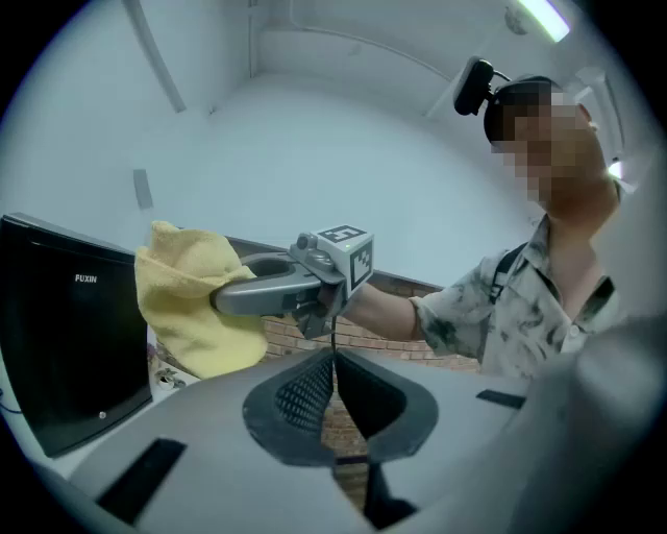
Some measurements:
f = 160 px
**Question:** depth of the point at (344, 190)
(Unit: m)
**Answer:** 0.771 meters or so.

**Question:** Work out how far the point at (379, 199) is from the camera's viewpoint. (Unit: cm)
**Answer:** The depth is 80.2 centimeters.

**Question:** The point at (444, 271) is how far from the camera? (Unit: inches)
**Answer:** Depth: 33.1 inches.

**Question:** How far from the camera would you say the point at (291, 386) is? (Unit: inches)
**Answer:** Close to 2.4 inches.

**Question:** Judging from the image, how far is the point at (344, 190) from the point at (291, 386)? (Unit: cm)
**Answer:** The distance is about 84.9 centimeters.

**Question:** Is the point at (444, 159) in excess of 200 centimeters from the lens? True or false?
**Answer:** False

